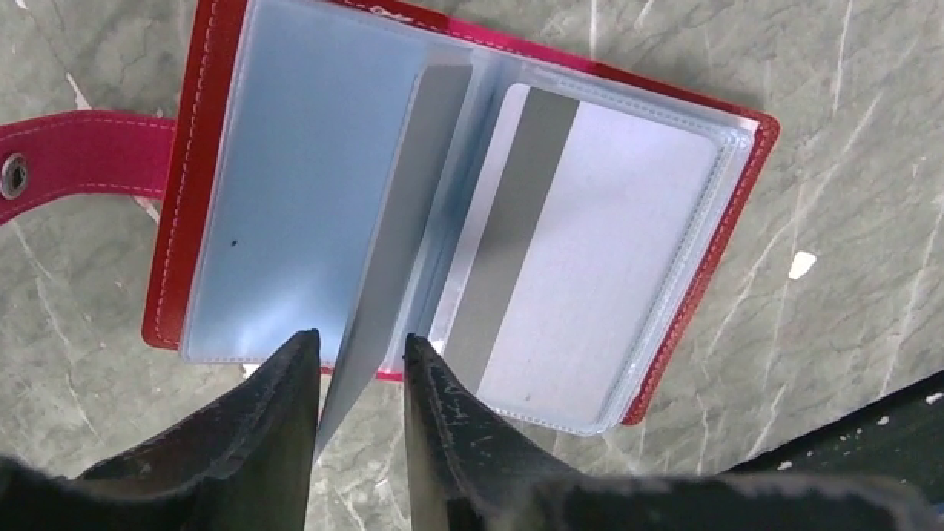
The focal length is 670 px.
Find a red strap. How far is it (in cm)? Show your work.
Position in the image: (99, 152)
Endpoints: (64, 114), (77, 193)
Size in pixels = √((77 - 64)² + (193 - 114)²) = 80 px
Actual size ≈ 1.9 cm
Depth = focal length × actual size / size in pixels = 670 × 1.9 / 80 = 15.9 cm
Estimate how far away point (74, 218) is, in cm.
17.3
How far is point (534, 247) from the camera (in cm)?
17.2
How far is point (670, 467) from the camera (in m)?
0.242
